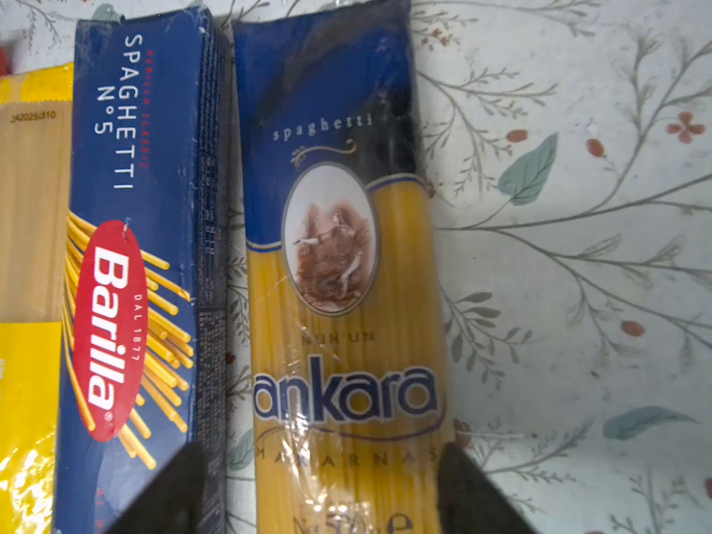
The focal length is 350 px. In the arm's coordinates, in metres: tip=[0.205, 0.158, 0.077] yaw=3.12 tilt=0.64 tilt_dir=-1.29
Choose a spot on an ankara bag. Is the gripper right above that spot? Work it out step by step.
Ankara bag: pixel (343, 283)
Going straight down, the gripper lands at: (342, 418)
Offset right in the picture ≈ 0.002 m
Offset up in the picture ≈ 0.049 m
Picture right, in the arm's axes = (cos(yaw), sin(yaw)) = (cos(3.12), sin(3.12)) = (-1.000, 0.022)
Picture up, in the arm's axes = (-sin(yaw), cos(yaw)) = (-0.022, -1.000)
Move = offset right × picture right + offset up × picture up = 0.002 × (-1.000, 0.022) + 0.049 × (-0.022, -1.000) = (-0.003, -0.049) m
New position = tip + move = (0.205, 0.158) + (-0.003, -0.049) = (0.202, 0.109) m
Distance to move = √((-0.003)² + (-0.049)²) = 0.049 m
Lined up (within 0.02 m)? 0.049 ≥ 0.02, so no
